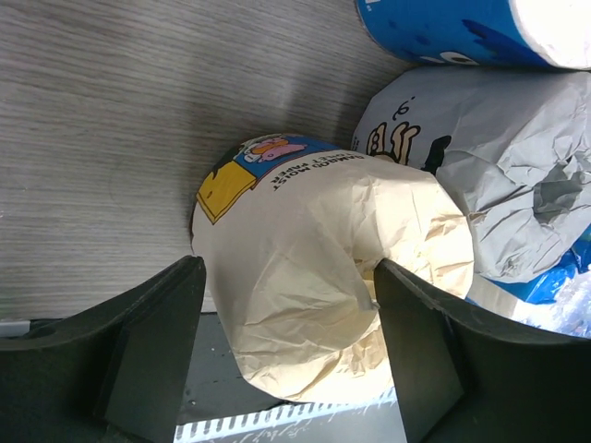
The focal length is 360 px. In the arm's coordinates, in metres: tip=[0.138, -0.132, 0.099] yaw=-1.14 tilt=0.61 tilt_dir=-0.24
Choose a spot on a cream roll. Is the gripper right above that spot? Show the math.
Cream roll: pixel (305, 221)
Where the gripper would land: (288, 267)
Error right in the picture ≈ 0.001 m
Error up in the picture ≈ 0.026 m
Picture right, in the arm's axes = (cos(yaw), sin(yaw)) = (cos(-1.14), sin(-1.14)) = (0.418, -0.909)
Picture up, in the arm's axes = (-sin(yaw), cos(yaw)) = (0.909, 0.418)
Move = error right × picture right + error up × picture up = 0.001 × (0.418, -0.909) + 0.026 × (0.909, 0.418) = (0.024, 0.010) m
Target = tip + move = (0.138, -0.132) + (0.024, 0.010) = (0.162, -0.122) m
Distance to move = √(0.024² + 0.010²) = 0.026 m
Lined up (within 0.02 m)? 0.026 ≥ 0.02, so no
